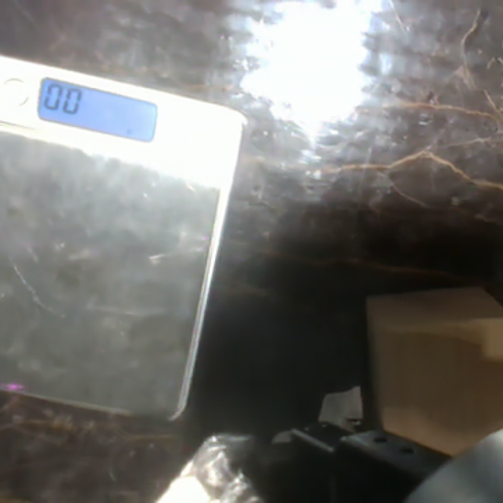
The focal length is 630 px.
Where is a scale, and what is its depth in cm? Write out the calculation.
Location: (88, 159)
Endpoints: (35, 396), (102, 78)
Size in pixels = √((102 − 35)² + (396 − 78)²) = 325 px
Actual size ≈ 12.5 cm
Distance = focal length × actual size / size in pixels = 630 × 12.5 / 325 = 24.2 cm
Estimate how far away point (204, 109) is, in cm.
24.3
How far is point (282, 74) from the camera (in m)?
0.25
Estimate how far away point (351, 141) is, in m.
0.25
